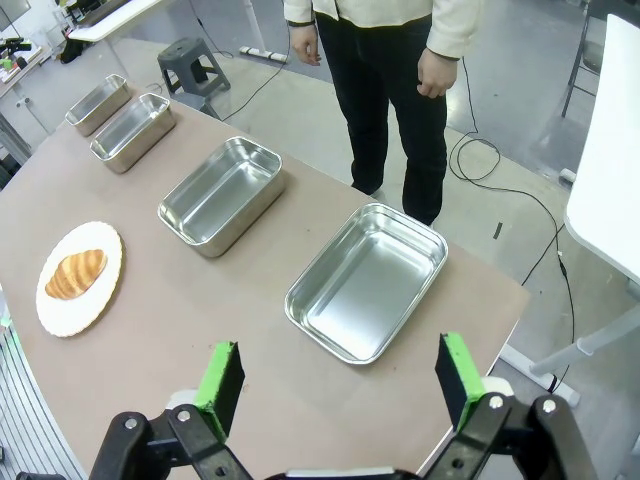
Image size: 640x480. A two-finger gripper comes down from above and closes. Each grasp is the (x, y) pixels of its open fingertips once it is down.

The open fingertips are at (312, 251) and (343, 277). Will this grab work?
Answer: Yes

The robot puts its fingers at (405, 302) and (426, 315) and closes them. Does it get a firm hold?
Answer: Yes

